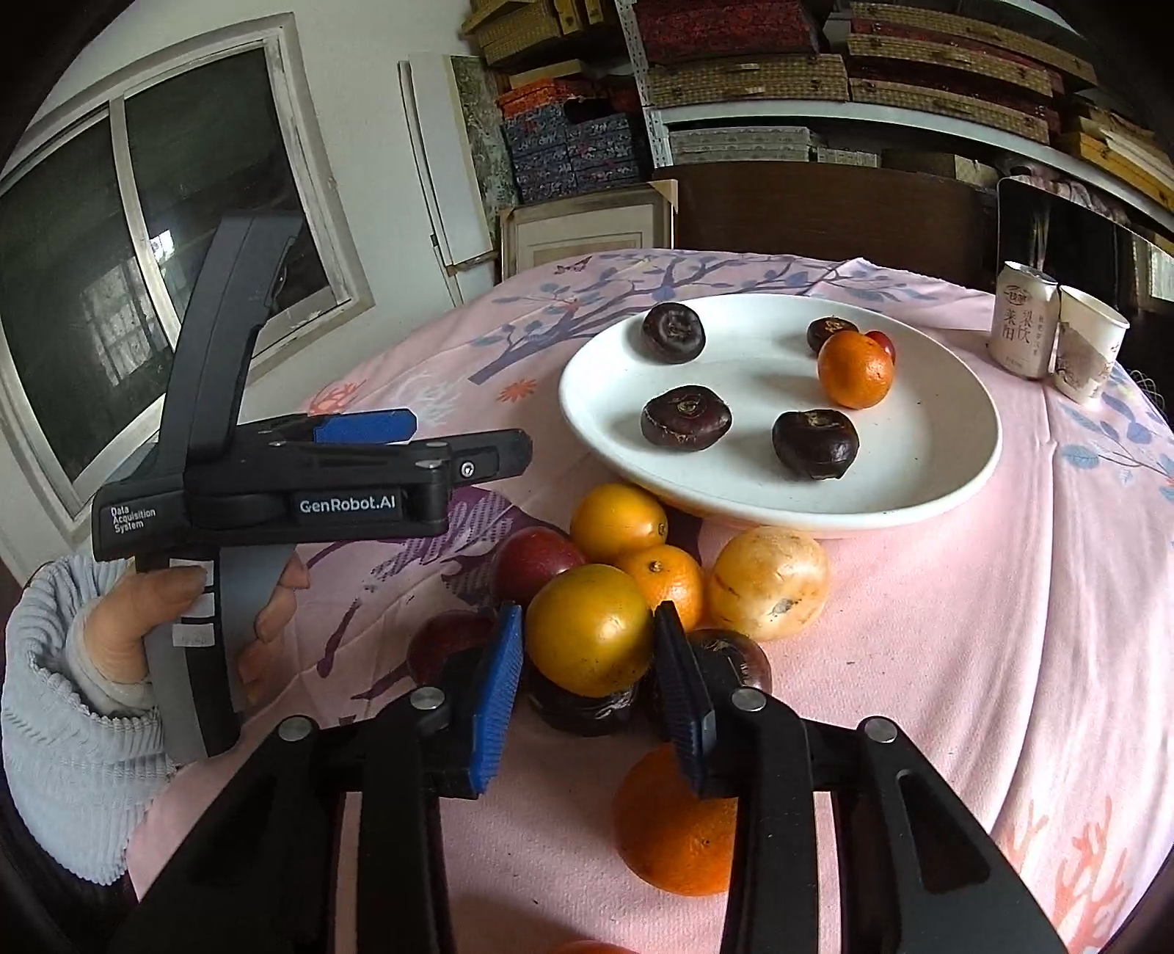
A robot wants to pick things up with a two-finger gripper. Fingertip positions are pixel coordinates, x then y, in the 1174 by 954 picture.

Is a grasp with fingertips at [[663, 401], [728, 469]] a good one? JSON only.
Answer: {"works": true}

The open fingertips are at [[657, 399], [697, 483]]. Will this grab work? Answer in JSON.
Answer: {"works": true}

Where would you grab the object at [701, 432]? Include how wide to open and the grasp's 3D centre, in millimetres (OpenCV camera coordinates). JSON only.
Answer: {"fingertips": [[622, 438], [751, 430]], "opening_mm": 68, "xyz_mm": [50, -34, 230]}

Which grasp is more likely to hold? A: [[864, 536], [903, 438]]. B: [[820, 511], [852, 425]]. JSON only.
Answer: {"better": "B", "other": "misses"}

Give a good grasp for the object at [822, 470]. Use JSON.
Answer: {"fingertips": [[750, 445], [875, 469]]}

